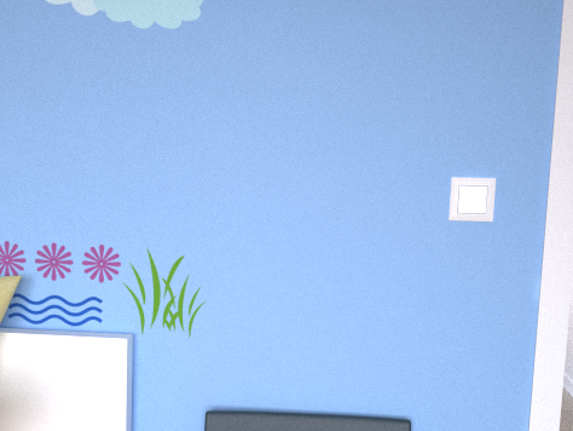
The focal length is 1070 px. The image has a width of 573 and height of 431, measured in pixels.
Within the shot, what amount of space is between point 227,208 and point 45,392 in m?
0.50

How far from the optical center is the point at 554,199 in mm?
2023

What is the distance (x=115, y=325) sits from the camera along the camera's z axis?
6.87ft

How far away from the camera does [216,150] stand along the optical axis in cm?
206

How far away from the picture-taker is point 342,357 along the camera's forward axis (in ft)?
6.80

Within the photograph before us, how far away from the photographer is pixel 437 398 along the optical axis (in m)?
2.07

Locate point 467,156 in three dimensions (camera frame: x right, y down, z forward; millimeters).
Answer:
(330, -105, 2039)

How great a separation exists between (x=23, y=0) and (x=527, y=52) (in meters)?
0.94

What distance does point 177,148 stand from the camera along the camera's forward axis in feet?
6.79

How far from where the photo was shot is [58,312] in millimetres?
2101

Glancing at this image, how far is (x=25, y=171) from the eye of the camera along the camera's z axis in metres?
2.09

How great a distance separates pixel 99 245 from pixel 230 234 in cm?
26

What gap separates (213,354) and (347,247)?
33 cm

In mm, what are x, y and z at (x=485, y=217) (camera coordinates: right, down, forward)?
(366, 6, 2037)

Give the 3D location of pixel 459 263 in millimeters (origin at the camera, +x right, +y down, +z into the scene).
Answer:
(324, 92, 2051)

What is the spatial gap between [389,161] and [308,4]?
325 millimetres

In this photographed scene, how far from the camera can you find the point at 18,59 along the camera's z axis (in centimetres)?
208

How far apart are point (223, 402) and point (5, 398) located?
1.41 feet
